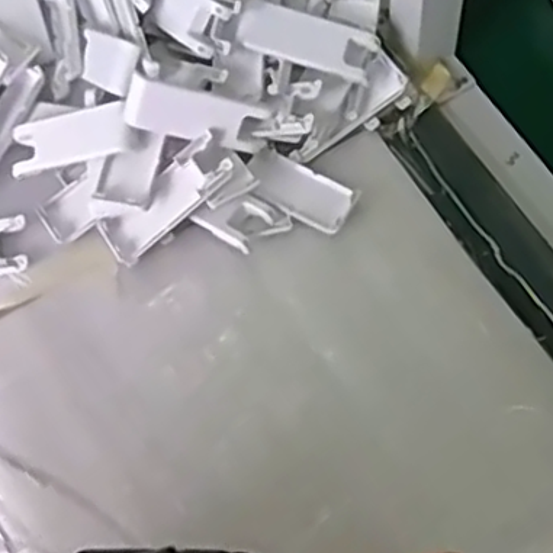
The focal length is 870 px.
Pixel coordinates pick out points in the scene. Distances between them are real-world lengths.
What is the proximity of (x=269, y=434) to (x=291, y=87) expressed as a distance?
9.75 inches

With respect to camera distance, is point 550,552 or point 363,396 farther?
point 363,396

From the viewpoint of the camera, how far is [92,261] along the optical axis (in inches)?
25.00

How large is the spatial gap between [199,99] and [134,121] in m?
0.048

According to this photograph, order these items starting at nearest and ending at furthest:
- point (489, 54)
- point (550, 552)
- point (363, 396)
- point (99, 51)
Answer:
point (550, 552) < point (363, 396) < point (99, 51) < point (489, 54)

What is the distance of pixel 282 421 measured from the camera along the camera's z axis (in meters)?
0.596

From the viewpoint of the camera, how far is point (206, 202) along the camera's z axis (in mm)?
616

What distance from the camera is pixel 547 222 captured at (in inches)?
24.92

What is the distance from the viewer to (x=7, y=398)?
61.5cm

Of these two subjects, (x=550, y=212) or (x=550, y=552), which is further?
(x=550, y=212)

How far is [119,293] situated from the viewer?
62.7 centimetres

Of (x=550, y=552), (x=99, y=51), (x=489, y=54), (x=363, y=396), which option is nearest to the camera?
(x=550, y=552)

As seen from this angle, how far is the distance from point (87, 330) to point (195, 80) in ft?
0.639

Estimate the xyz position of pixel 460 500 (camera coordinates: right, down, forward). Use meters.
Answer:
(0.120, 0.144, 0.559)

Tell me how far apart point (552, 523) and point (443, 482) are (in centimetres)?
7.2

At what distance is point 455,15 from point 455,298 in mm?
219

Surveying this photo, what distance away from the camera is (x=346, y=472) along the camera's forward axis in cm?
57.9

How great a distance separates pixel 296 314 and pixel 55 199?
20.1cm

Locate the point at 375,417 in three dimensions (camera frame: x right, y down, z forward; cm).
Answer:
(6.7, 9.5, 58.8)

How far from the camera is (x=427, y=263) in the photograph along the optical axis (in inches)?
23.82

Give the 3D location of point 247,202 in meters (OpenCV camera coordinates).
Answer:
(-0.020, -0.054, 0.630)

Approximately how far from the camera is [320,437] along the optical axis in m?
0.589
